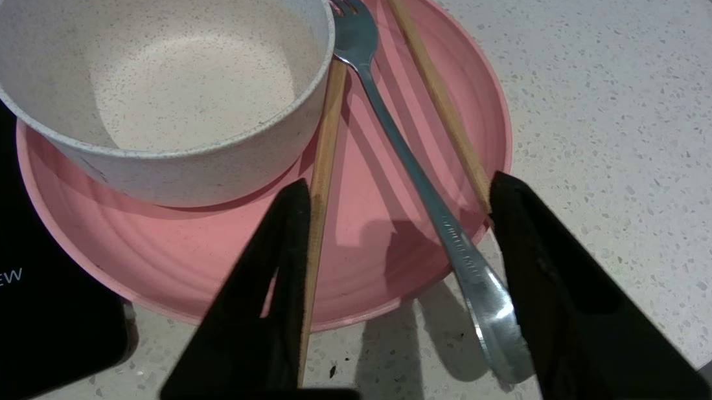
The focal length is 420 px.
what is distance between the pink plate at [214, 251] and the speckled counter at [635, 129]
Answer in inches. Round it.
9
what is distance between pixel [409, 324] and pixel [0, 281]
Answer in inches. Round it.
6
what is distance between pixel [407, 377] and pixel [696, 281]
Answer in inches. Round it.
6
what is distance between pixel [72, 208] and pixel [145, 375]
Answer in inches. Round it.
3
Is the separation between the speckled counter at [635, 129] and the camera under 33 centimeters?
Yes.
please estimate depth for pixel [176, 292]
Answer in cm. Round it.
16
